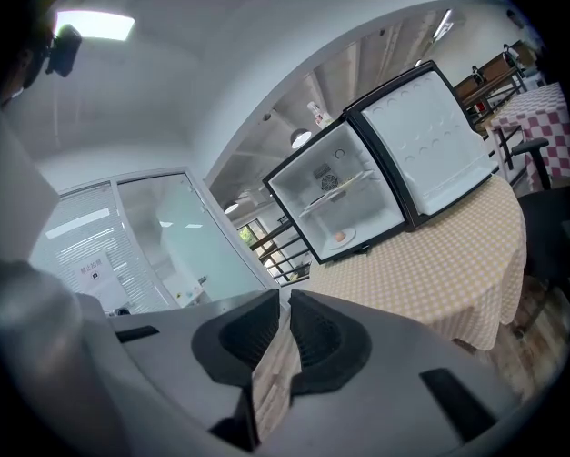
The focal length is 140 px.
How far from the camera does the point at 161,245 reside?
1.266 meters

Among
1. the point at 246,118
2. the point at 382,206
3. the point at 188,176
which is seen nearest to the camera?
the point at 382,206

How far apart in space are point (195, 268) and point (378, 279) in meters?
1.806

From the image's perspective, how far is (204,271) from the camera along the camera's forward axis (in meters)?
1.531

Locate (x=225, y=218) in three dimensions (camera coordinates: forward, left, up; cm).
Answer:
(178.0, 81.8, 12.9)

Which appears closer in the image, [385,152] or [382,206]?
[385,152]

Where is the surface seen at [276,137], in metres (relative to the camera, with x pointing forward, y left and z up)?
(3.919, 0.264, 2.903)

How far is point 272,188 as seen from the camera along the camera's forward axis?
0.574 meters

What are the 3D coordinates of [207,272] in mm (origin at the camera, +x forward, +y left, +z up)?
(1555, 971, -558)

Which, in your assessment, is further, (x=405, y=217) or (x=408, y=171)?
(x=405, y=217)

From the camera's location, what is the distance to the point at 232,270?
170.6 cm

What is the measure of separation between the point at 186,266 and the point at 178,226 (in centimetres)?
52.0

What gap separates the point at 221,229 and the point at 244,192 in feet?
9.343

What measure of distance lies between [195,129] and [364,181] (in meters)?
2.340

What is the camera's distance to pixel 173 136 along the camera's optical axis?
1.679 m

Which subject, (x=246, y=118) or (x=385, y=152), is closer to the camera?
(x=385, y=152)

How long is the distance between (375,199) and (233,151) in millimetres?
1812

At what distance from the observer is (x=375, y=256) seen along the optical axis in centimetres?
46.7

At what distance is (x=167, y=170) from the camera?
4.765ft

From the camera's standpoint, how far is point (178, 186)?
1637 mm

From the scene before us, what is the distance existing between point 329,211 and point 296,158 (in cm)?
35.7

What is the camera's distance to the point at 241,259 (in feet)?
5.785

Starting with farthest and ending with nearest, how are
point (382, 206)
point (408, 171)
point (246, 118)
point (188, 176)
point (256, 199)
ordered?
point (256, 199)
point (188, 176)
point (246, 118)
point (382, 206)
point (408, 171)
